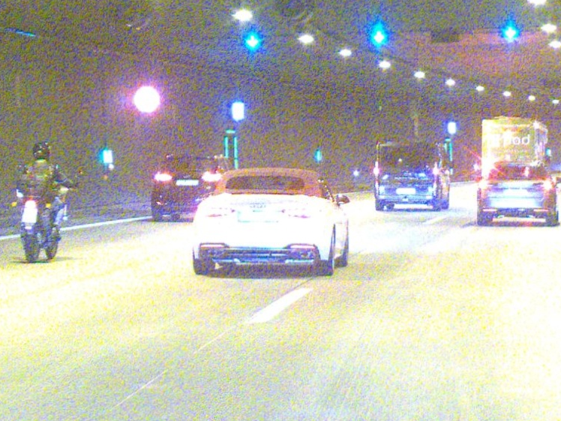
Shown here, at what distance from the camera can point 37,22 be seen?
187 ft

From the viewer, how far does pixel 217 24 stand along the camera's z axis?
6990 centimetres

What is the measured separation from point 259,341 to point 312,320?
3110mm

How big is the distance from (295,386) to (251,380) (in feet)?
2.22

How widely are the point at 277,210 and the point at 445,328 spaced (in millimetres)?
8852

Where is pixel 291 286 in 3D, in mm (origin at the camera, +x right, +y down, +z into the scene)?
(127, 883, 30166)

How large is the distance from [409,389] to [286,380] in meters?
1.11

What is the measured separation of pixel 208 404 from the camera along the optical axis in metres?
15.9

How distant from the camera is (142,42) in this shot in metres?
69.3

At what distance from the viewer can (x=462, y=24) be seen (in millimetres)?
70566

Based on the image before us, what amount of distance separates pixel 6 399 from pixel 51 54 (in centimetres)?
4240

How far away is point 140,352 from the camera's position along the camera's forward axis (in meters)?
20.1

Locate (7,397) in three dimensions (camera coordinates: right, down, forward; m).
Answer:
(-1.73, 1.18, 16.42)

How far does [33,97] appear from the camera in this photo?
56785 millimetres

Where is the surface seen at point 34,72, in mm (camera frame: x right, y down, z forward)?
(-5367, -3014, 56796)

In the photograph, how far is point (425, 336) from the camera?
22.0 meters

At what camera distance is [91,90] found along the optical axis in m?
62.6
